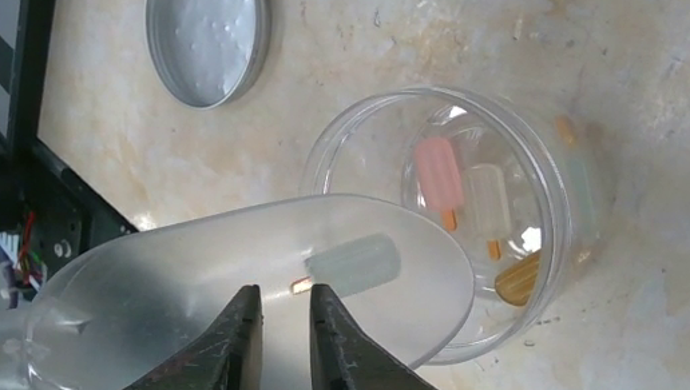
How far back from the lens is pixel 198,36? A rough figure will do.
30 centimeters.
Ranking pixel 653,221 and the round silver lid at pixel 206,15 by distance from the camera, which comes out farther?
Farther: the round silver lid at pixel 206,15
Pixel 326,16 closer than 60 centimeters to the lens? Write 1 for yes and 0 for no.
1
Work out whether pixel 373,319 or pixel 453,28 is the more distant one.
Pixel 453,28, it's more distant.
